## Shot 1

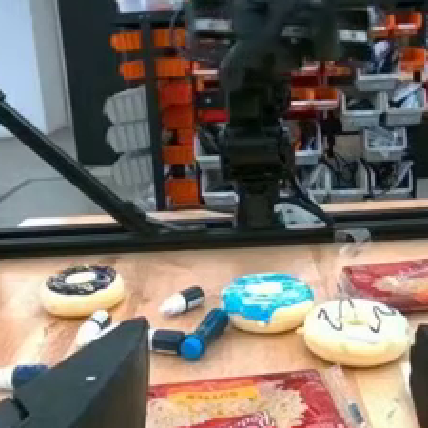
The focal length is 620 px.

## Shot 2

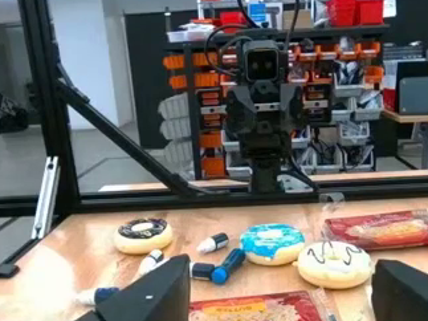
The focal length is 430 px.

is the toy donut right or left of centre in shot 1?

right

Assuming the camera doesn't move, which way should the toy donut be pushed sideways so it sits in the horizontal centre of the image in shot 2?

left

